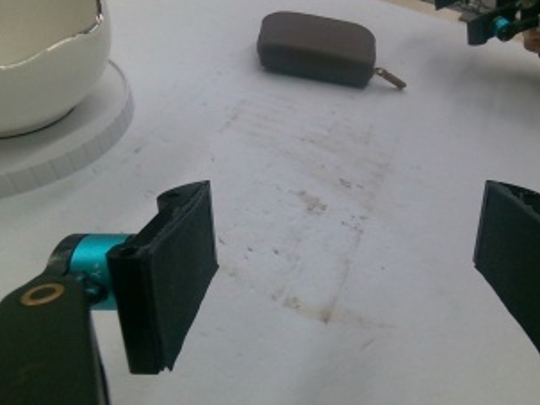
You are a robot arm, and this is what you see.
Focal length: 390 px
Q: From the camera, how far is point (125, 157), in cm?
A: ~26 centimetres.
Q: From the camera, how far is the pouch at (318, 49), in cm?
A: ~33 centimetres.
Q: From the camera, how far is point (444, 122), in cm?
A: ~32 centimetres.
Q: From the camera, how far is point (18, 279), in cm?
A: ~19 centimetres.
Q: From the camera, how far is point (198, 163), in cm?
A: ~26 centimetres.
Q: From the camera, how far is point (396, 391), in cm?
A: ~17 centimetres.
